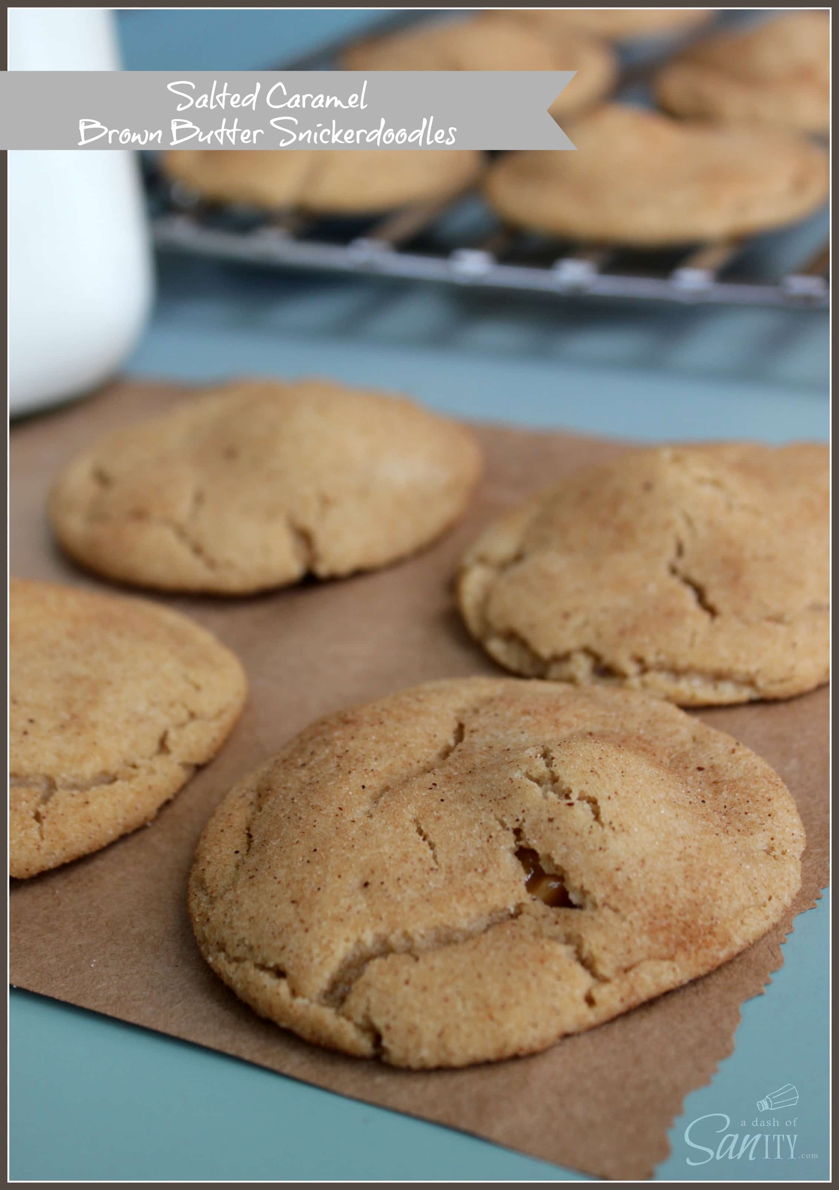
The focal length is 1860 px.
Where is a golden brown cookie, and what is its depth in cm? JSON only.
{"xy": [489, 869], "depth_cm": 24.9}
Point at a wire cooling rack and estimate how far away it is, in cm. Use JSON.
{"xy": [487, 240], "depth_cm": 44.1}
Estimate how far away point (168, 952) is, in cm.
25.7
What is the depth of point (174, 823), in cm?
27.9
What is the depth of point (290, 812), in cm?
26.1
